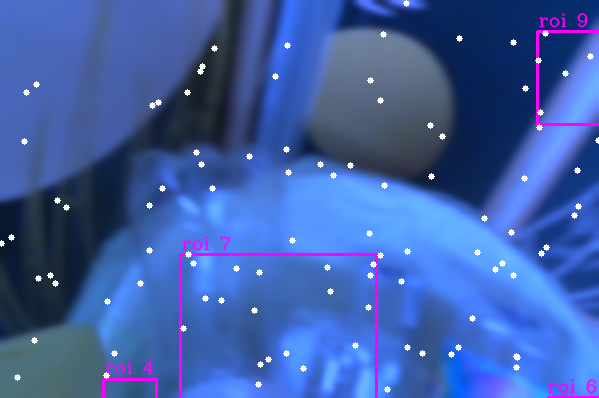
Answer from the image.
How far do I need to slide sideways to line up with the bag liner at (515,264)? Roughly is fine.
Right 10 cm.
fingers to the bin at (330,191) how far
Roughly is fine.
~25 cm.
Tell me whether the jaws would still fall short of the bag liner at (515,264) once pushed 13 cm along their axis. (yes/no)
Yes.
